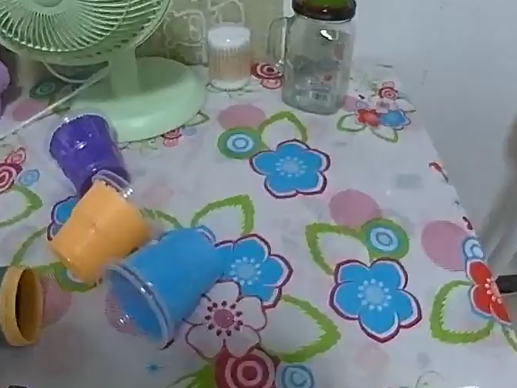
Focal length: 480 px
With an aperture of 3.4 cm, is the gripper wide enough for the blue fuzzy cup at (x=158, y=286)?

Nope

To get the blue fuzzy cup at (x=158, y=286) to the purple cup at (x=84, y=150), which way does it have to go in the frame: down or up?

Up

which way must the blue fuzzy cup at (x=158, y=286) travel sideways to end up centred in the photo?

Right

